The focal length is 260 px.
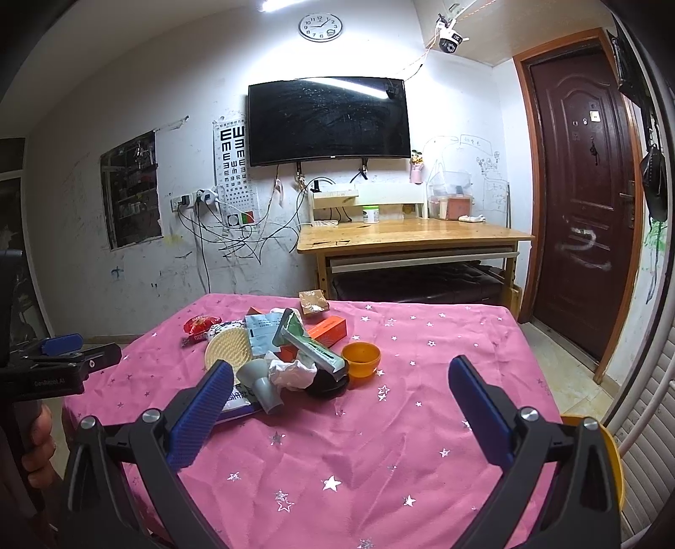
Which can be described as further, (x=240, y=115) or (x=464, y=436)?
(x=240, y=115)

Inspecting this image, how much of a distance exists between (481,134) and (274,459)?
209.4 cm

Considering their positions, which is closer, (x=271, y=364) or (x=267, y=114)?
(x=271, y=364)

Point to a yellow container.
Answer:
(618,468)

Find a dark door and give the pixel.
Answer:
[587, 190]

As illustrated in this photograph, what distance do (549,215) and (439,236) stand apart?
1112 millimetres

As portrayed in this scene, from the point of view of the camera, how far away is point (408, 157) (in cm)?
140.0

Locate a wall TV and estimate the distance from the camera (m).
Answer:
(329, 120), 1.278 m

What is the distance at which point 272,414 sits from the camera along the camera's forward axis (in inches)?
8.27

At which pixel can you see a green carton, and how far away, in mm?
[308,346], 233 mm

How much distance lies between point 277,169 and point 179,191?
0.671 meters

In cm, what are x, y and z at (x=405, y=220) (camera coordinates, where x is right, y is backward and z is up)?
(40.2, -149.4, 41.1)

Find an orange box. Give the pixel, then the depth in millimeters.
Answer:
(327,330), 301 millimeters

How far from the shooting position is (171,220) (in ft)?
4.631

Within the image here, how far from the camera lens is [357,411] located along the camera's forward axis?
0.688ft

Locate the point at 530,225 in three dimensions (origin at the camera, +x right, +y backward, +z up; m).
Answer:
(1.386, -1.451, 0.451)

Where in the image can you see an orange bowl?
(361, 358)

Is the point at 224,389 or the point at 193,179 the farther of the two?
the point at 193,179

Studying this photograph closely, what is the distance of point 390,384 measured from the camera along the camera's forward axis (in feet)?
0.783

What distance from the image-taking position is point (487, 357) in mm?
251

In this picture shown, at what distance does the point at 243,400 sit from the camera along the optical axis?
0.209 metres

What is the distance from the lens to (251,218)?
58.34 inches

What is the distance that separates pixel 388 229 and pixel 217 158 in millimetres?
1124
